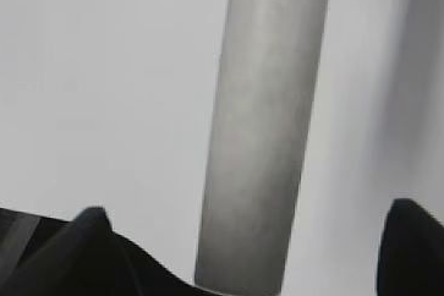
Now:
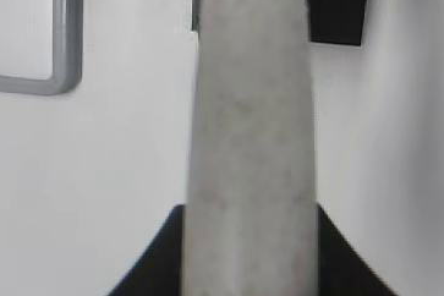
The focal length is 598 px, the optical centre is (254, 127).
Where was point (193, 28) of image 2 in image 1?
out of view
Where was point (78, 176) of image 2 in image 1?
[111, 70]
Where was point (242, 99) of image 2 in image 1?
moved
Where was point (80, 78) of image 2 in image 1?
out of view
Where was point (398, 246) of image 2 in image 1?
out of view
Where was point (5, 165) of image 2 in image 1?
[31, 56]
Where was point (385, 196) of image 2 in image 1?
out of view
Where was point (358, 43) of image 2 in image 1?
out of view
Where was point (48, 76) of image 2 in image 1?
out of view
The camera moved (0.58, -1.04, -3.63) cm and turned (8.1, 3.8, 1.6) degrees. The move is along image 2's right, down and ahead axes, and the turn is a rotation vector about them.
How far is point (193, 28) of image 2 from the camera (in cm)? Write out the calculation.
In image 1: out of view, so can't triangulate
Depth by eye: about 28.5 cm
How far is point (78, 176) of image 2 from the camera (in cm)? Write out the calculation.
In image 1: (111, 70)
Lens distortion: small
Without the rotation = (111, 70) rotated by (-8.1, -3.8, -1.6) degrees = (68, 159)
Disparity in y = 159 - 176 = -17 px
Pixels from centre = 159 - 127 = 32 px
Depth = (focal length * move down - pixels from centre * move ahead) / disparity = (598 * (-1.04) - 32 * (-3.63)) / (-17) = (-621.92 - (-116.16)) / (-17) = -505.76 / (-17) = 29.8 cm
